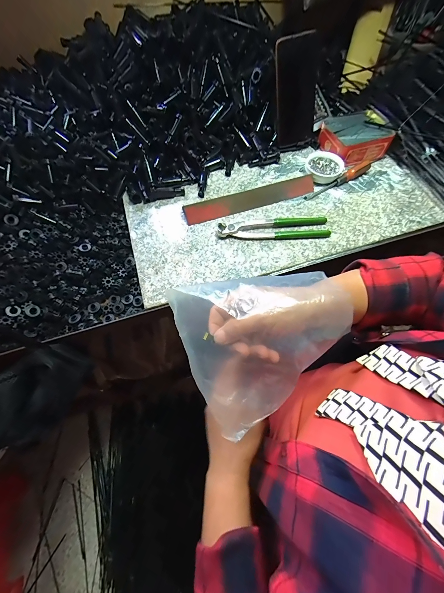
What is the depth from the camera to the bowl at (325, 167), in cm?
49.6
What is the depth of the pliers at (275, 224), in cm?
44.3
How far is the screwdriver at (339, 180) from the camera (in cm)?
48.6
